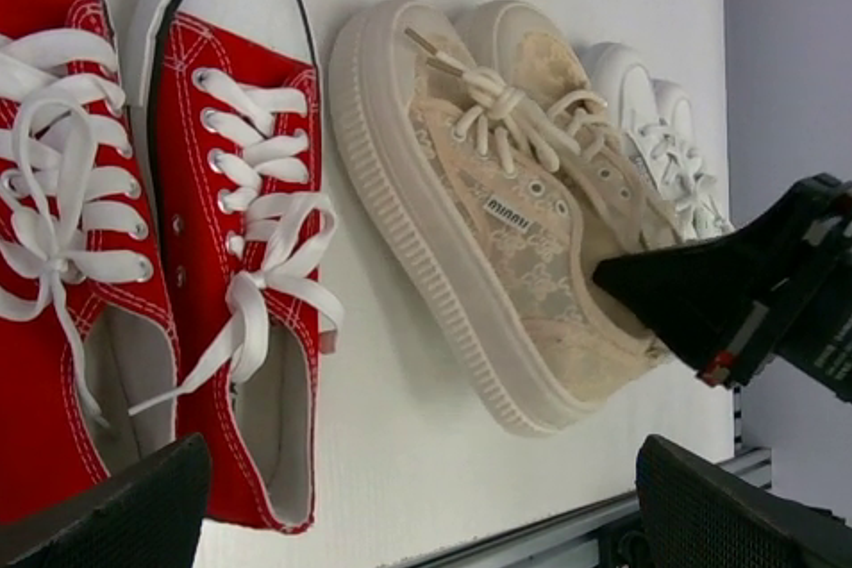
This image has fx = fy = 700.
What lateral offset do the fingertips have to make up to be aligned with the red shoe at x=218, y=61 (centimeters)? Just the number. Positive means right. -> -8.1
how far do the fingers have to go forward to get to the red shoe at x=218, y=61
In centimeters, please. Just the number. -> 18.3
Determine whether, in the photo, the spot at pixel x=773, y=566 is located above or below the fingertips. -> below
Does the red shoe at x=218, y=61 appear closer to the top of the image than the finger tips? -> yes
